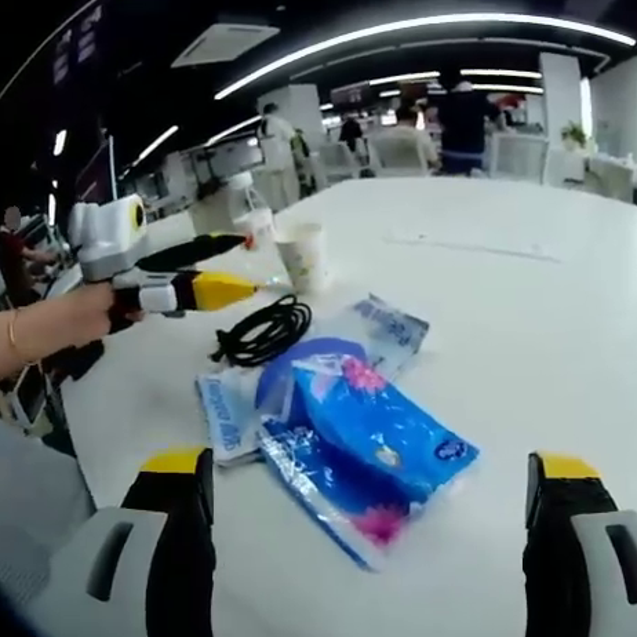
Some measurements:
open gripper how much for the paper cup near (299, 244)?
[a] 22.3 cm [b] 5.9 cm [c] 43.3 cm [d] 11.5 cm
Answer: b
